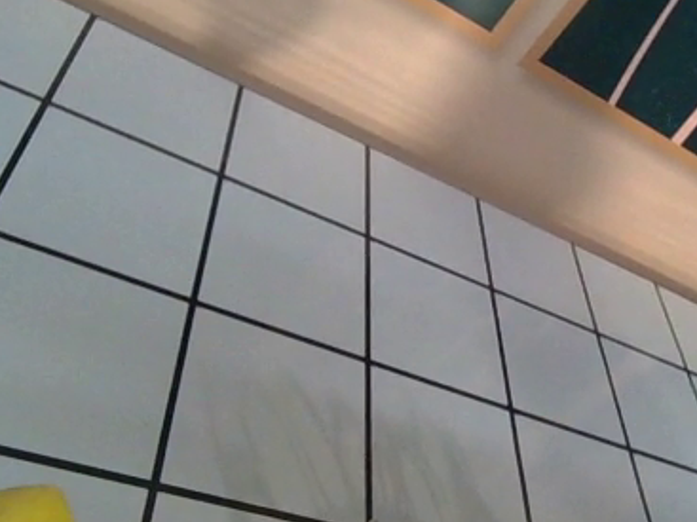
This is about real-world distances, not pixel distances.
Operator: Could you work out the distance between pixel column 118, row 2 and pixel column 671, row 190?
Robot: 0.453 meters
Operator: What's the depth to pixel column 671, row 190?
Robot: 0.616 meters
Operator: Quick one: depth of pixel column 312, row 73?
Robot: 0.545 meters
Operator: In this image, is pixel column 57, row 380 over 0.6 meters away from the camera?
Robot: no
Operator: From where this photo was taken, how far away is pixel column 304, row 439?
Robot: 0.364 meters
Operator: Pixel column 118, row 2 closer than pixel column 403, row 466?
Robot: no
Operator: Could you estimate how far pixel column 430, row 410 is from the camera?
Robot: 0.416 meters
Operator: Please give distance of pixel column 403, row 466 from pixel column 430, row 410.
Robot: 0.043 meters
